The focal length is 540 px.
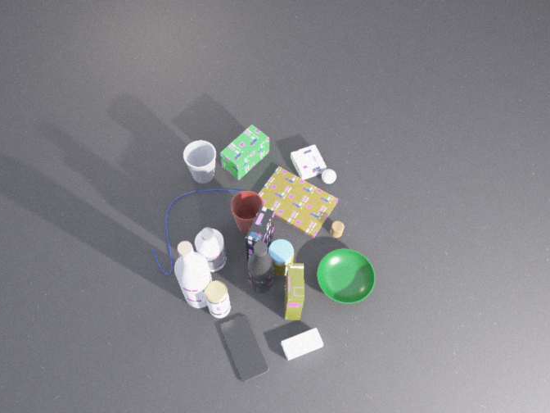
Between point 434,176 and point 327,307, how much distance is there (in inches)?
19.44

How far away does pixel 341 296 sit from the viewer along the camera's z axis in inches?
54.16

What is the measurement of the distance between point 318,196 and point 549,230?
0.616m

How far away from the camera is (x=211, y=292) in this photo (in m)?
1.241

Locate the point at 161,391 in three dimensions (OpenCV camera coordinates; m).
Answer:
(-0.266, 0.434, 1.268)

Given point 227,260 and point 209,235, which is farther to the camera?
point 227,260

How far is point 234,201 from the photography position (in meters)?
1.389

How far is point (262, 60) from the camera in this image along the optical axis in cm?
172.9

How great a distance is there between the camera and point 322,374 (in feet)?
4.250

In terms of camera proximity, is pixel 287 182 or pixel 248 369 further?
pixel 287 182

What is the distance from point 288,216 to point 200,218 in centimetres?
23.8

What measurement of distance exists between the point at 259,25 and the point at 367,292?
0.961 m

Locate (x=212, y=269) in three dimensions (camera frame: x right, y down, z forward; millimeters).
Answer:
(-161, 160, 1389)

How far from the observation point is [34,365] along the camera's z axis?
1.286m

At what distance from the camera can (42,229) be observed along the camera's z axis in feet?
4.745

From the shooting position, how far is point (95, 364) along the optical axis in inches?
50.83
